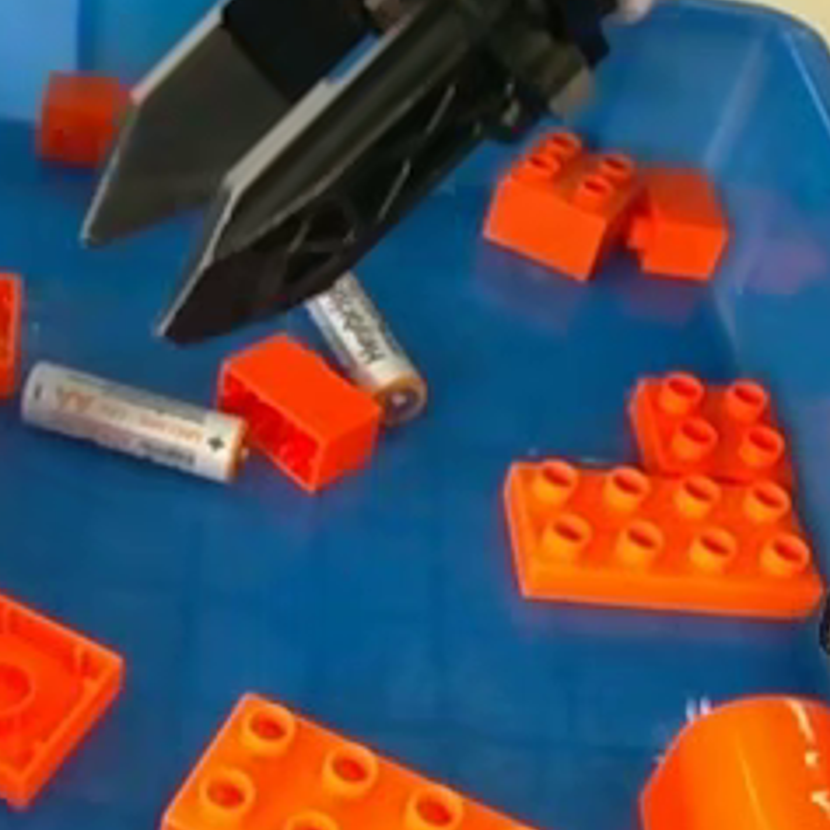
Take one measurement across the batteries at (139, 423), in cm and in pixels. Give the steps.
True size ≈ 4.5 cm
Opposite edges: (22, 389), (240, 453)
Size in pixels = √((240 − 22)² + (453 − 389)²) = 227 px
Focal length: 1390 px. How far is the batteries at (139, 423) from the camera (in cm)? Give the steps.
Distance from the camera = focal length × true size ÷ size in pixels = 1390 × 4.5 ÷ 227 = 27.6 cm
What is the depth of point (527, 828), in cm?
21.8
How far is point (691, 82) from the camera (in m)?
0.352
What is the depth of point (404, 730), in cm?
24.2
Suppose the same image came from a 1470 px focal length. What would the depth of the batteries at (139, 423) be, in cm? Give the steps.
Distance from the camera = focal length × true size ÷ size in pixels = 1470 × 4.5 ÷ 227 = 29.1 cm
